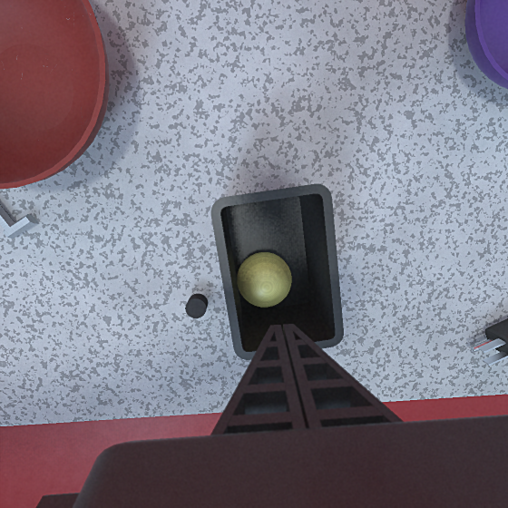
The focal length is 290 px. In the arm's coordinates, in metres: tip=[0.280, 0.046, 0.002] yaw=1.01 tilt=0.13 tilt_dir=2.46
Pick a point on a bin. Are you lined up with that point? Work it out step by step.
Bin: at (298, 246)
Going straight down, the gripper lands at: (268, 292)
Gap right in the picture ≈ 0.029 m
Gap up in the picture ≈ 0.023 m
Picture right, in the arm's axes = (cos(yaw), sin(yaw)) = (cos(1.01), sin(1.01)) = (0.532, 0.847)
Picture up, in the arm's axes = (-sin(yaw), cos(yaw)) = (-0.847, 0.532)
Move = gap right · picture right + gap up · picture up = 0.029 · (0.532, 0.847) + 0.023 · (-0.847, 0.532) = (-0.004, 0.037) m
Target = tip + move = (0.280, 0.046) + (-0.004, 0.037) = (0.276, 0.083) m
Length of the move = √((-0.004)² + 0.037²) = 0.037 m
Lined up (within 0.02 m)? 0.037 ≥ 0.02, so no
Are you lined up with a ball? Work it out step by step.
Ball: at (264, 279)
Going straight down, the gripper lands at: (268, 292)
Gap right in the picture ≈ -0.002 m
Gap up in the picture ≈ 0.009 m
Picture right, in the arm's axes = (cos(yaw), sin(yaw)) = (cos(1.01), sin(1.01)) = (0.532, 0.847)
Picture up, in the arm's axes = (-sin(yaw), cos(yaw)) = (-0.847, 0.532)
Move = gap right · picture right + gap up · picture up = -0.002 · (0.532, 0.847) + 0.009 · (-0.847, 0.532) = (-0.009, 0.003) m
Target = tip + move = (0.280, 0.046) + (-0.009, 0.003) = (0.271, 0.049) m
Length of the move = √((-0.009)² + 0.003²) = 0.009 m
Lined up (within 0.02 m)? 0.009 < 0.02, so yes
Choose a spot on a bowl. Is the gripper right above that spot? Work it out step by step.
Bowl: at (49, 87)
Going straight down, the gripper lands at: (268, 292)
Gap right in the picture ≈ -0.140 m
Gap up in the picture ≈ 0.144 m
Picture right, in the arm's axes = (cos(yaw), sin(yaw)) = (cos(1.01), sin(1.01)) = (0.532, 0.847)
Picture up, in the arm's axes = (-sin(yaw), cos(yaw)) = (-0.847, 0.532)
Move = gap right · picture right + gap up · picture up = -0.140 · (0.532, 0.847) + 0.144 · (-0.847, 0.532) = (-0.196, -0.042) m
Target = tip + move = (0.280, 0.046) + (-0.196, -0.042) = (0.084, 0.004) m
Length of the move = √((-0.196)² + (-0.042)²) = 0.200 m
Lined up (within 0.02 m)? 0.200 ≥ 0.02, so no
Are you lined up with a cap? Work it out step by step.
Cap: at (196, 306)
Going straight down, the gripper lands at: (268, 292)
Gap right in the picture ≈ -0.054 m
Gap up in the picture ≈ -0.017 m
Picture right, in the arm's axes = (cos(yaw), sin(yaw)) = (cos(1.01), sin(1.01)) = (0.532, 0.847)
Picture up, in the arm's axes = (-sin(yaw), cos(yaw)) = (-0.847, 0.532)
Move = gap right · picture right + gap up · picture up = -0.054 · (0.532, 0.847) + (-0.017) · (-0.847, 0.532) = (-0.014, -0.055) m
Target = tip + move = (0.280, 0.046) + (-0.014, -0.055) = (0.266, -0.009) m
Length of the move = √((-0.014)² + (-0.055)²) = 0.057 m
Lined up (within 0.02 m)? 0.057 ≥ 0.02, so no
